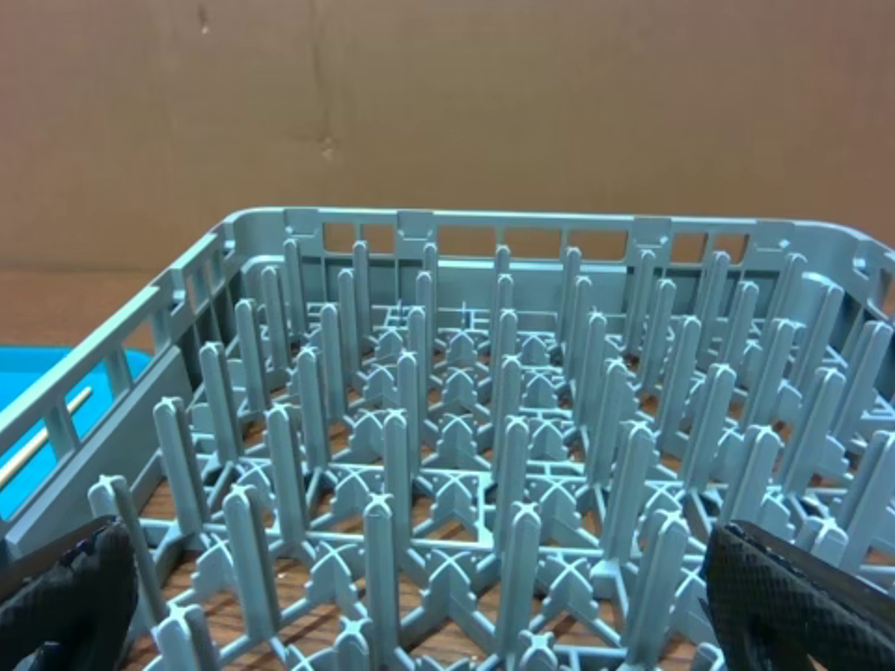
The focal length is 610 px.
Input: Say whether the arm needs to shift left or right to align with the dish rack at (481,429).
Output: Right
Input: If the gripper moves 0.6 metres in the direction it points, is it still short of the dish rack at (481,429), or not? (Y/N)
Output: N
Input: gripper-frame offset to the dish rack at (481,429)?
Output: 0.037 metres right / 0.140 metres down / 0.247 metres forward
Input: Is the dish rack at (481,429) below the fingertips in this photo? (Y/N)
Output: N
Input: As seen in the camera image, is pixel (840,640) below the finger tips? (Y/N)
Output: Y
